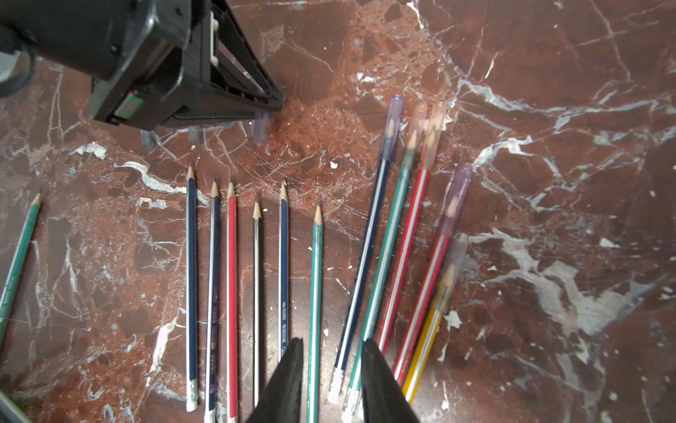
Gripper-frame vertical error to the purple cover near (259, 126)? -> You'd move 0.060 m up.
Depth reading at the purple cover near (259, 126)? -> It's about 0.202 m away.
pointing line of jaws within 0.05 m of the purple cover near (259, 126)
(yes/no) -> no
